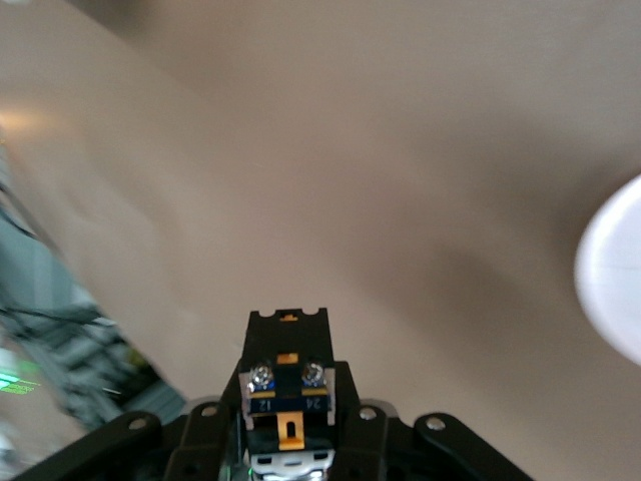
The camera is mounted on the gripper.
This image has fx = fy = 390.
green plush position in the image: not in this picture
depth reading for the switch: 5 inches
